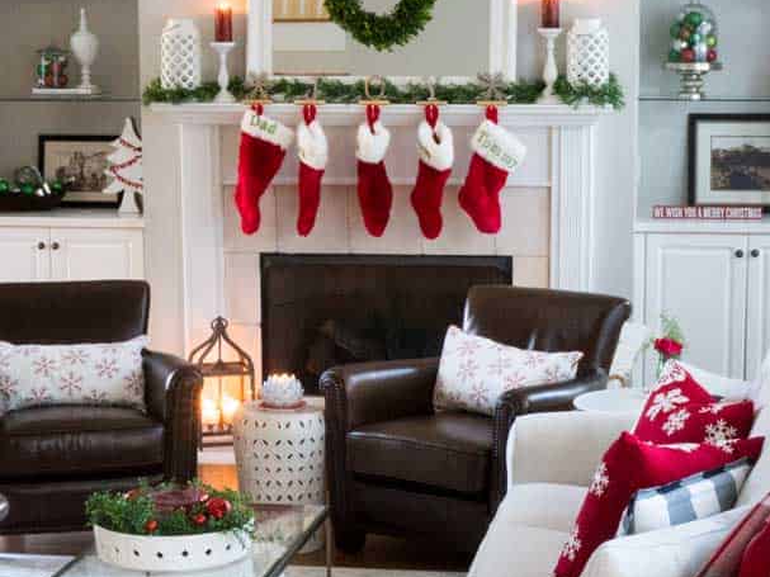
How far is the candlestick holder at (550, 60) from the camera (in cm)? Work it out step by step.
Opposite edges: (550, 27), (550, 101)
Actual span ~ 27.4 cm
Span in the image = 101 - 27 = 74 px
Focal length ~ 1570 px
Distance = focal length * actual span / span in the image = 1570 * 27.4 / 74 = 581.3 cm
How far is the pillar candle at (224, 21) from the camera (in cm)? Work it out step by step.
Opposite edges: (223, 5), (223, 43)
Actual span ~ 14.6 cm
Span in the image = 43 - 5 = 38 px
Distance = focal length * actual span / span in the image = 1570 * 14.6 / 38 = 603.2 cm
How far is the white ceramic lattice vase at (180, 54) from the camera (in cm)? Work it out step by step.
Opposite edges: (180, 18), (180, 89)
Actual span ~ 27.0 cm
Span in the image = 89 - 18 = 71 px
Distance = focal length * actual span / span in the image = 1570 * 27.0 / 71 = 597.0 cm
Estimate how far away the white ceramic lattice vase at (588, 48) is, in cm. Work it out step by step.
Opposite edges: (588, 18), (588, 87)
Actual span ~ 25.4 cm
Span in the image = 87 - 18 = 69 px
Distance = focal length * actual span / span in the image = 1570 * 25.4 / 69 = 577.9 cm
